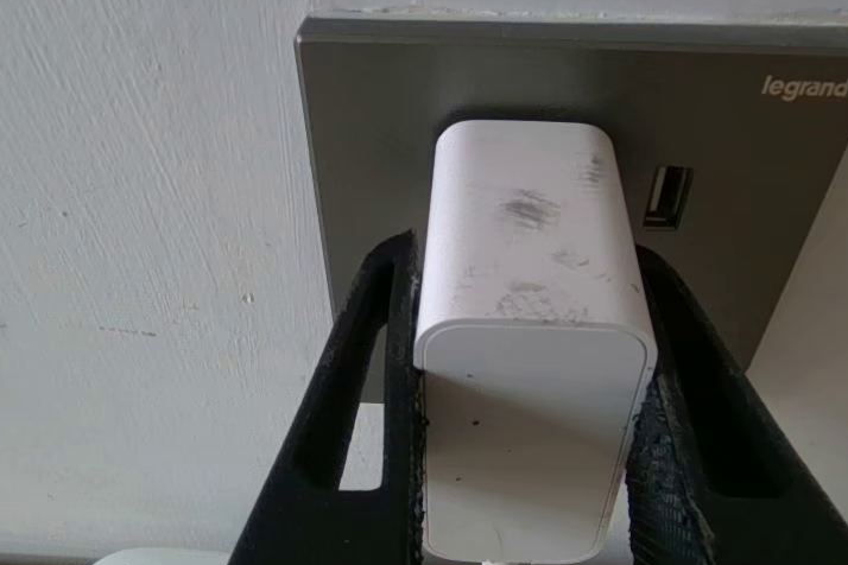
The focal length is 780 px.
### How far away does the adapter at <532, 331> sit from the point where this was shot (cm)?
9.3 cm

### Width across the adapter at <532, 331>, please. (in cm)
3.0 cm

### how long is the thing, the adapter at <532, 331>
(in cm)
7.0 cm

